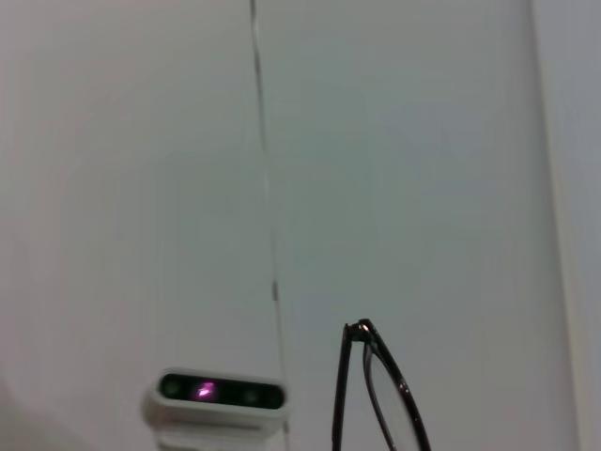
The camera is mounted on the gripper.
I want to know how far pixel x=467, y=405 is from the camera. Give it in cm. 70.0 cm
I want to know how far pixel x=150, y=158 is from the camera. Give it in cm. 66.1 cm
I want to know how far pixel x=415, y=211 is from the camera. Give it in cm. 70.4 cm
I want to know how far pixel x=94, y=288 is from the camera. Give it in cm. 64.8 cm
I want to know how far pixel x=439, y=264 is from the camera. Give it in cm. 70.5 cm
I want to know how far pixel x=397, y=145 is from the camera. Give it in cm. 70.4 cm
